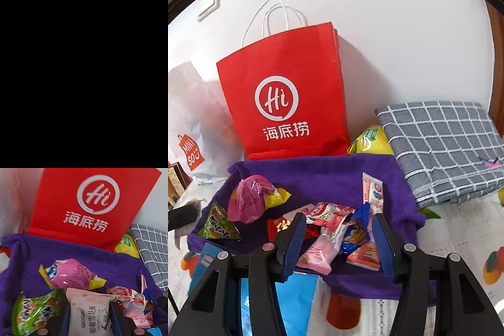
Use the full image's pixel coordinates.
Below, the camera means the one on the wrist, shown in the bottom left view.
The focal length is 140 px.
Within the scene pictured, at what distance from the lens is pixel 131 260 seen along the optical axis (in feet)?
1.178

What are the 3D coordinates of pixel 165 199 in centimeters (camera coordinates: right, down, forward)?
(29.0, -20.1, 40.8)

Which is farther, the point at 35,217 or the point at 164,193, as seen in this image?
the point at 164,193

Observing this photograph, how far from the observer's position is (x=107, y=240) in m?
0.335

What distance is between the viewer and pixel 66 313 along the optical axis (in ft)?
0.315

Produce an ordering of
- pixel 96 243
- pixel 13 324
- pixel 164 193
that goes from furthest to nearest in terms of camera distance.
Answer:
pixel 164 193 → pixel 96 243 → pixel 13 324

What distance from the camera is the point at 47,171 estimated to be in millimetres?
198

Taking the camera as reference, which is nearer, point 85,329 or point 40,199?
point 85,329

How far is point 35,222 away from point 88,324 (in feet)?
0.752

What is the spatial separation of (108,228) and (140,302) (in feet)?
0.577

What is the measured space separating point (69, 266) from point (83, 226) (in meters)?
0.121

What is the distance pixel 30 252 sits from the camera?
0.266 meters

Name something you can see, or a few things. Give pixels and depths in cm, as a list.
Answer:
- purple fleece cloth [21, 259]: 23.9 cm
- green crinkled snack bag [32, 314]: 14.1 cm

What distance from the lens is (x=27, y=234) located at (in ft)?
0.867

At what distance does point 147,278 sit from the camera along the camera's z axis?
33.0 cm

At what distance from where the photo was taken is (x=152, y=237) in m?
0.440

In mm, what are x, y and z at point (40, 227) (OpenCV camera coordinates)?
(-90, -53, 274)

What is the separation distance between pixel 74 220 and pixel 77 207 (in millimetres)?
30
